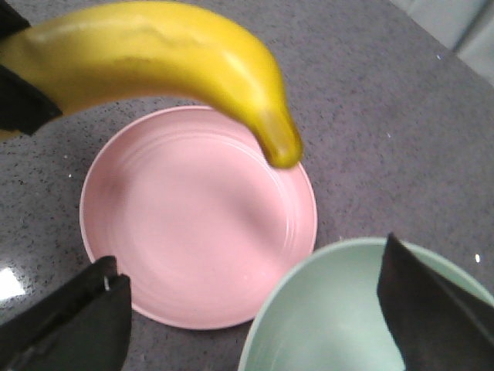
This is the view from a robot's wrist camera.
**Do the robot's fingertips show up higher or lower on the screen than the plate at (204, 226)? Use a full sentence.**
In the photo, the robot's fingertips appear lower than the plate at (204, 226).

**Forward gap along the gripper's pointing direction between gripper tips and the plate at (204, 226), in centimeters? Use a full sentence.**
The fingertips would come level with the plate at (204, 226) after a forward move of 19.9 cm.

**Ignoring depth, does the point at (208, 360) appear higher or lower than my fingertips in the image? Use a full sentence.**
The point at (208, 360) is lower in the image.

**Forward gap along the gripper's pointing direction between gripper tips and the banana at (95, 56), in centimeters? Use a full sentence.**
The fingertips would come level with the banana at (95, 56) after a forward move of 8.1 cm.

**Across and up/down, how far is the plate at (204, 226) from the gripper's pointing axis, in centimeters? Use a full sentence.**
Aligning the claw with the plate at (204, 226) in the end effector's frame takes 3.9 cm left and 8.7 cm down.

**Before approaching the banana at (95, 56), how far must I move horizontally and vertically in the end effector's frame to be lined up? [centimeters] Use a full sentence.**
To center the banana at (95, 56) on the tool axis, the gripper moves 7.0 cm left and 6.1 cm up.

